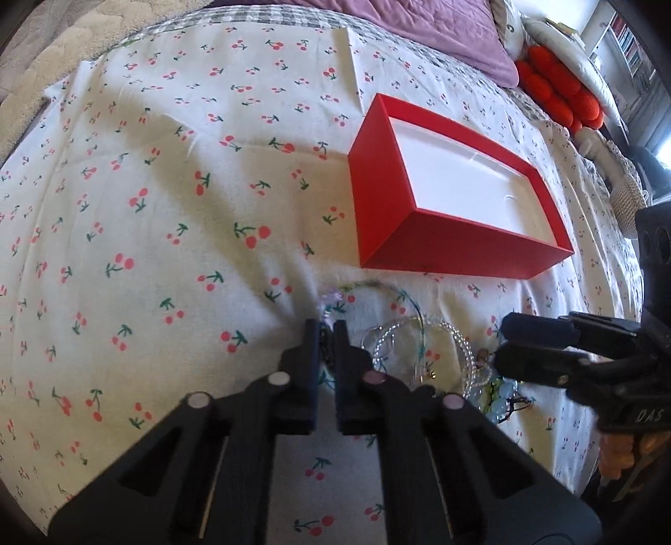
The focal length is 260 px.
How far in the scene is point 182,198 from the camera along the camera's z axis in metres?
0.122

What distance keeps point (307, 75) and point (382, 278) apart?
204mm

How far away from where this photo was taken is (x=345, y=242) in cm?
14.5

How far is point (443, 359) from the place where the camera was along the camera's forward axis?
128 millimetres

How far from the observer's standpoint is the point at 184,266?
0.365 feet

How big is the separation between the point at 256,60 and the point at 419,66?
0.659 ft

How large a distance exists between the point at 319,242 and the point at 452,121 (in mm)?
125

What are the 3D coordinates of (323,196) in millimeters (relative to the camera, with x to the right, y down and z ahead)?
(-1, -41, 153)

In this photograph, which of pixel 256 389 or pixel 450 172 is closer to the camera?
pixel 256 389

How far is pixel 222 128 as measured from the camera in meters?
0.146

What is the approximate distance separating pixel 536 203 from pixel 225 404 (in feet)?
0.863

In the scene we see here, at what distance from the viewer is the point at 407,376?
121 millimetres

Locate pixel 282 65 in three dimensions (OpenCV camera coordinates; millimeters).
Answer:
(-41, -190, 191)

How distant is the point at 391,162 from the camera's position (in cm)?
11.2

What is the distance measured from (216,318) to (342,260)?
7.2 cm

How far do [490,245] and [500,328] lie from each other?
0.070 metres

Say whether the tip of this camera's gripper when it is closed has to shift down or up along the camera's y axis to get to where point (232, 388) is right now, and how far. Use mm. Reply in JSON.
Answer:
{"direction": "down", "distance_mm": 18}

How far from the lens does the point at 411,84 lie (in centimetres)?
23.3

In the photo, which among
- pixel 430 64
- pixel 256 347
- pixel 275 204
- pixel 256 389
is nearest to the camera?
pixel 256 389

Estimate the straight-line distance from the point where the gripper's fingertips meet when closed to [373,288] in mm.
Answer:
35

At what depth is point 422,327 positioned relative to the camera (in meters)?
0.133

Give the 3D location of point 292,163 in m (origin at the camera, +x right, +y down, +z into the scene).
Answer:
(-0.020, -0.064, 0.155)

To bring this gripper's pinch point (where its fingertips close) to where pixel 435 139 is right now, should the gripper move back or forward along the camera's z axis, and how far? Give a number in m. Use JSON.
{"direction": "forward", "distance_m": 0.020}

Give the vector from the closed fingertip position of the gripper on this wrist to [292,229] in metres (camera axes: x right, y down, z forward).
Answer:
(-0.016, -0.053, 0.001)

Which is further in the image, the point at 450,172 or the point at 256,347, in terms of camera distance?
the point at 450,172

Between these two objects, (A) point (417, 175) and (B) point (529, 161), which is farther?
(B) point (529, 161)

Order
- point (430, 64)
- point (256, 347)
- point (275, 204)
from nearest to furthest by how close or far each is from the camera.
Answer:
point (256, 347), point (275, 204), point (430, 64)
